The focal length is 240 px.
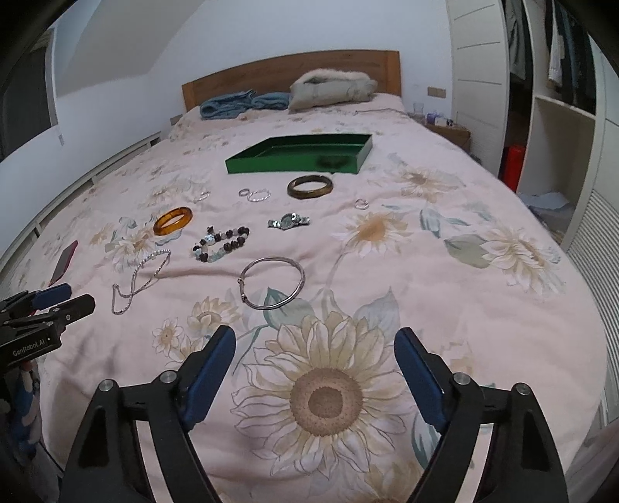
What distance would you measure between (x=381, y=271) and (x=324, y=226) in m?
0.10

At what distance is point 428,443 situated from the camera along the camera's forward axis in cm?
10.6

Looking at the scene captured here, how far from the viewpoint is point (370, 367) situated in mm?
160

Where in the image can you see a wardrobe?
(557,116)

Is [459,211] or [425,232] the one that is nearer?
[425,232]

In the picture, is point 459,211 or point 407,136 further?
point 407,136

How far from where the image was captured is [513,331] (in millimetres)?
152

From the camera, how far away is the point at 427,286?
20.4cm

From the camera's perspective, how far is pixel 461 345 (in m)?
0.16

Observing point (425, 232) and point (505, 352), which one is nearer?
point (505, 352)

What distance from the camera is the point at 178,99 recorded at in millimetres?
1591

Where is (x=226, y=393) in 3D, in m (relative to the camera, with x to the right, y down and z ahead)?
(-0.067, 0.099, 0.154)

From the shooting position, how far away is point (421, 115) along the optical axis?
1.45 meters

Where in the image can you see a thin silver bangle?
(272, 283)

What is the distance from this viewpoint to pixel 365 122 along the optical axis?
0.89 metres

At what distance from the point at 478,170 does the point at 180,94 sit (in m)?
2.43

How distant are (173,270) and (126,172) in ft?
3.89

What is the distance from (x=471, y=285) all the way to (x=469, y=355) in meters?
0.07

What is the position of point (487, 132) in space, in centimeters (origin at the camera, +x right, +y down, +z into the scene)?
(113.5, -86.2, 107.7)
